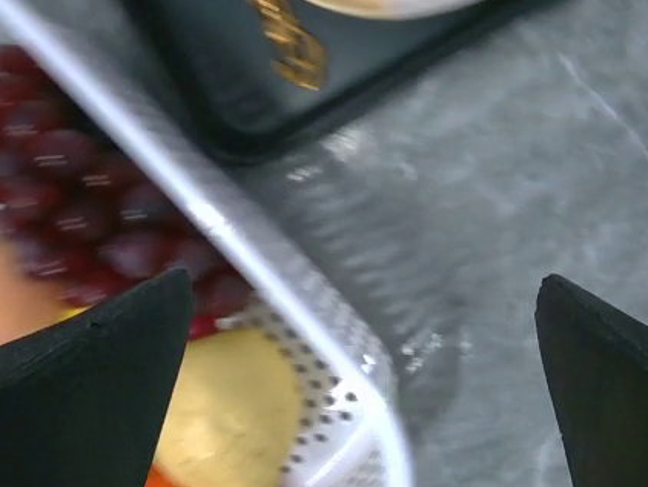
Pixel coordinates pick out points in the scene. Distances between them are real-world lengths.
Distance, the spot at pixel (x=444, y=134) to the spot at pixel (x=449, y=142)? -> roughly 0.4cm
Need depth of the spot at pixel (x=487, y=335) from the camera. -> roughly 30.6cm
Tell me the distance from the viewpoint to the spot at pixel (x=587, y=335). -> roughly 10.8cm
